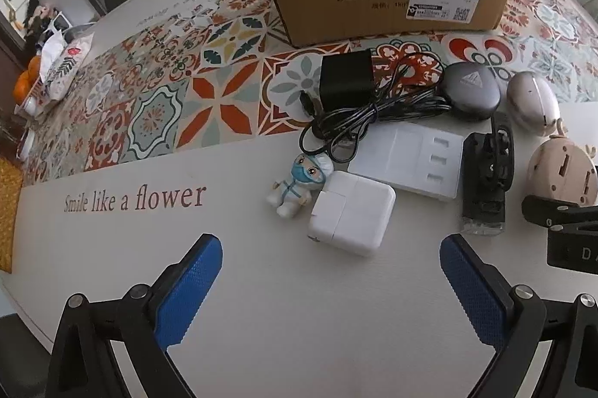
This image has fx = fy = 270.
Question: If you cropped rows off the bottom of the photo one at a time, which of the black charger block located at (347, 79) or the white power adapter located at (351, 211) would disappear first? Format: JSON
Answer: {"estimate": "the white power adapter"}

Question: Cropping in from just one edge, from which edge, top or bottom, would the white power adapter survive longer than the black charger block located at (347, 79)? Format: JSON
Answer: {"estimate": "top"}

